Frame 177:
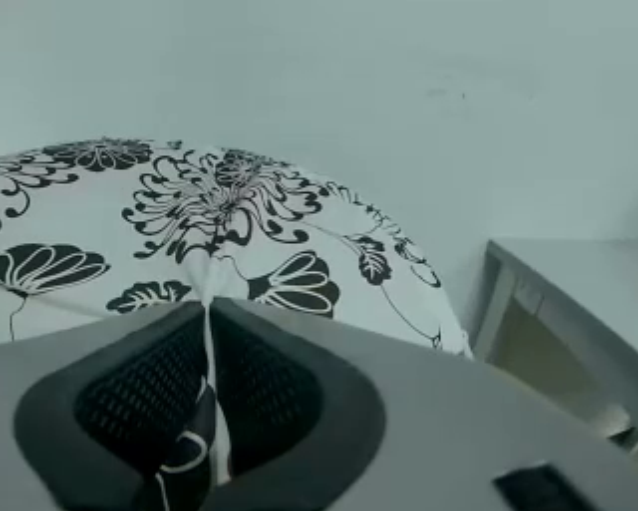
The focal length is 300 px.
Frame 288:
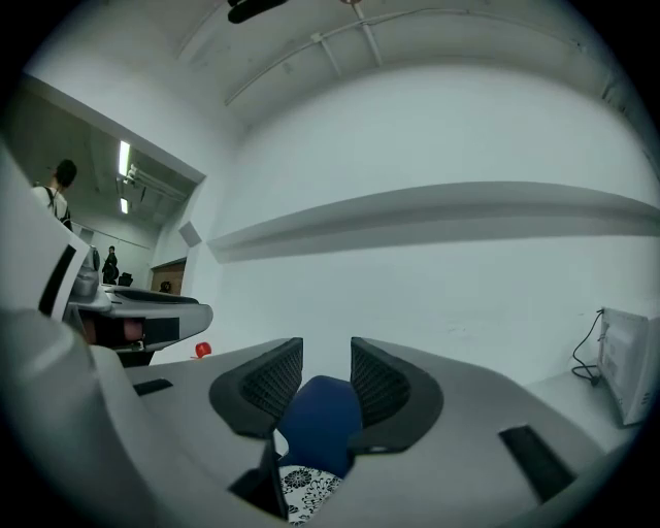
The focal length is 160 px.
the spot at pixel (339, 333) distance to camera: 65.7 cm.
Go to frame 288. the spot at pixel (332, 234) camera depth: 78.4 cm.
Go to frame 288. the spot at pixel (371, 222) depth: 70.2 cm.
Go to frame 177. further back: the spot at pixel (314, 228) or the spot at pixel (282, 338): The spot at pixel (314, 228).
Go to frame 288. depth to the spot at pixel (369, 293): 64.4 cm.
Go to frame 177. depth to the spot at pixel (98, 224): 12.1 cm.
